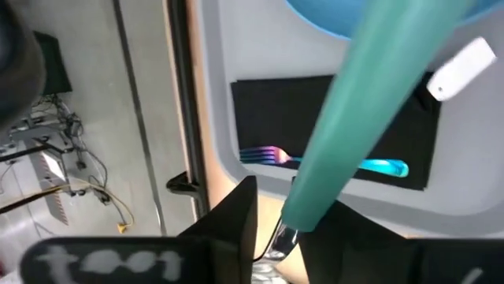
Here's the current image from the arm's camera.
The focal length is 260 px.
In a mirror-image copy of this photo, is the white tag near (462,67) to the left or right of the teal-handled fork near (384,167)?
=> Left
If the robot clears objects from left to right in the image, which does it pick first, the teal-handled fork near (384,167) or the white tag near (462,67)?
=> The teal-handled fork
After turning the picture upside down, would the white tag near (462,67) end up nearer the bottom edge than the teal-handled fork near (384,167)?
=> Yes
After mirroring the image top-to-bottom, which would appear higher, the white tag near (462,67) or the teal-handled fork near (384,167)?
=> The teal-handled fork
